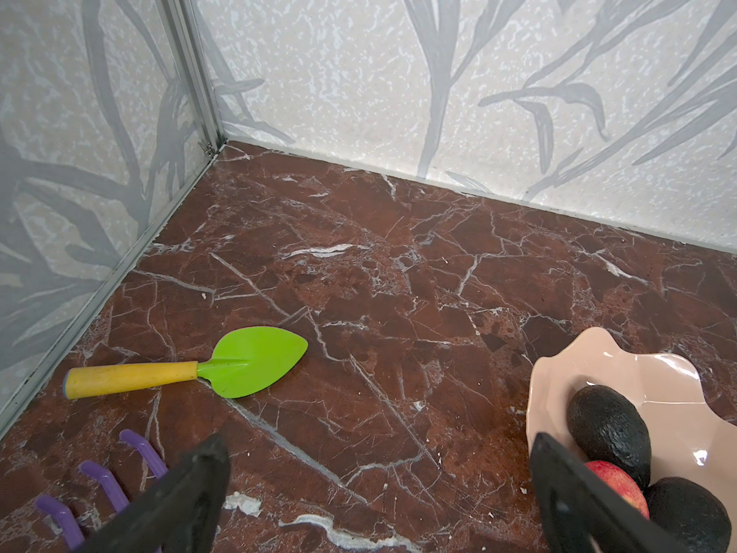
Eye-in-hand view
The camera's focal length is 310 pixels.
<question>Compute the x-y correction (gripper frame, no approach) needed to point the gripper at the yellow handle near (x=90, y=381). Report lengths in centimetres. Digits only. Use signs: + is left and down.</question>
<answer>+25.5, +11.5</answer>
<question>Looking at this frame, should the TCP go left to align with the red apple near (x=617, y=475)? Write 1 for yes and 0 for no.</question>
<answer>0</answer>
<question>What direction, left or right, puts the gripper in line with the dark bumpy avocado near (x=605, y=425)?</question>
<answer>right</answer>
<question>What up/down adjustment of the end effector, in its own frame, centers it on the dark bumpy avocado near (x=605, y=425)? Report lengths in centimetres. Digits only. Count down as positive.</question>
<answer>+16.7</answer>
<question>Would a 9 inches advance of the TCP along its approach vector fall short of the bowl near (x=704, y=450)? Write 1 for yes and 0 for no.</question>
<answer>0</answer>
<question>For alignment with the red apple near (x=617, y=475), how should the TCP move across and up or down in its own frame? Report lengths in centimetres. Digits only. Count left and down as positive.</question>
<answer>-21.0, +17.8</answer>
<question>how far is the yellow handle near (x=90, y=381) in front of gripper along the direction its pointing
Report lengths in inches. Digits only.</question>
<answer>5.9</answer>
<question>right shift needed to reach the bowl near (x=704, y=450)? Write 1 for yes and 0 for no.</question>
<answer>1</answer>
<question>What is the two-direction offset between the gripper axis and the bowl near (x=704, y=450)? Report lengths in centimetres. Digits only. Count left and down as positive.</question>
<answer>-34.0, +20.7</answer>
